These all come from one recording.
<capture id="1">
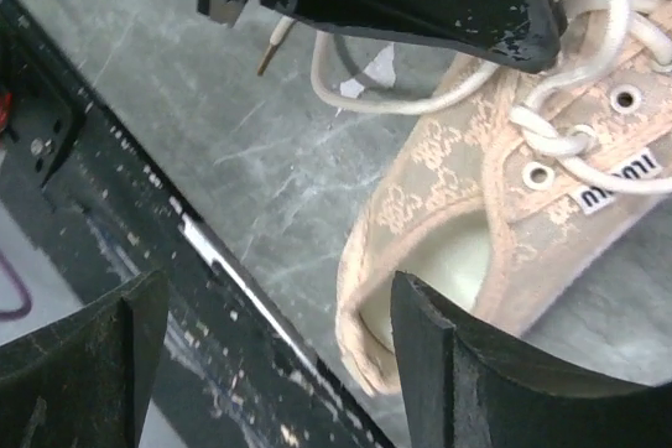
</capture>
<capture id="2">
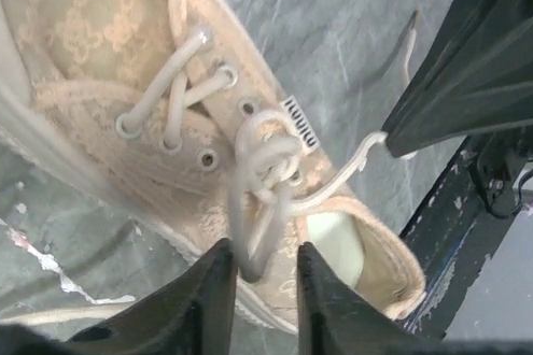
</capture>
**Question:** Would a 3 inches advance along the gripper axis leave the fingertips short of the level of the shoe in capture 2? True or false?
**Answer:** false

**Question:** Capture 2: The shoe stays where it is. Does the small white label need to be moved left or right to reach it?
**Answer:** left

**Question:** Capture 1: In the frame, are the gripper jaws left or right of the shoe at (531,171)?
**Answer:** left

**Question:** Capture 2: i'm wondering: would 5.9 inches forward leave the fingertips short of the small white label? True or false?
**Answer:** false

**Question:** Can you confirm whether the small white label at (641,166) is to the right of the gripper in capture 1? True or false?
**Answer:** true

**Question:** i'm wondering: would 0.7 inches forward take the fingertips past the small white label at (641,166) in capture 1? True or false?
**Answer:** false

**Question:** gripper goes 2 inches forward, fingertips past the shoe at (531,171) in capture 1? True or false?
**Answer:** true

